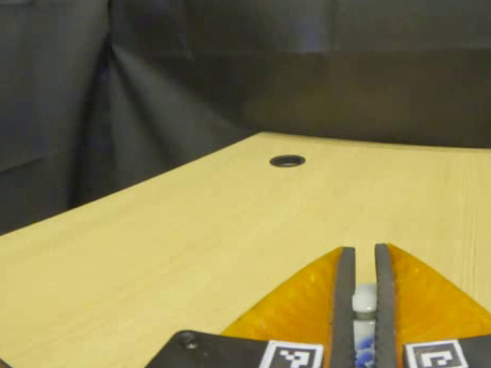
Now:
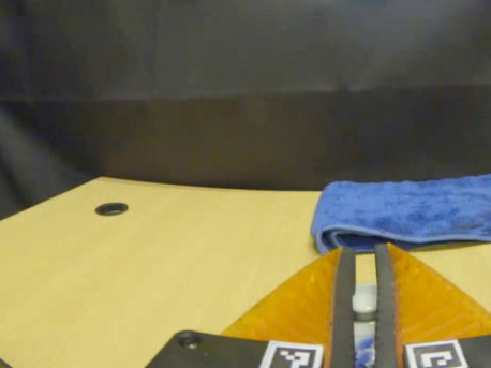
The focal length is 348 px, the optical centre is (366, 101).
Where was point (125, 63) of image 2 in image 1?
[304, 18]
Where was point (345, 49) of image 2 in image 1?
out of view
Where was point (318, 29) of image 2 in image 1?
out of view
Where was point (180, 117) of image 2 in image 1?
[364, 70]
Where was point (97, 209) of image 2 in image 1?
[271, 161]
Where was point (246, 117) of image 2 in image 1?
[433, 72]
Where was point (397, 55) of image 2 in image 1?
out of view
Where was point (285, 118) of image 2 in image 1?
[472, 74]
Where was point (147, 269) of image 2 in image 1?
[343, 215]
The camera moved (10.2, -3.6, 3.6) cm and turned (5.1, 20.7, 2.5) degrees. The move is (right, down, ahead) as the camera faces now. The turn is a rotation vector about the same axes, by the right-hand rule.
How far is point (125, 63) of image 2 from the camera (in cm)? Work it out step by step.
In image 1: (304, 18)
Lens distortion: too large to triangulate
Depth by eye ≈ 52.7 cm
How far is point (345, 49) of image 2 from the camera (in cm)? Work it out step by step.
In image 1: out of view, so can't triangulate
Depth by eye ≈ 57.2 cm
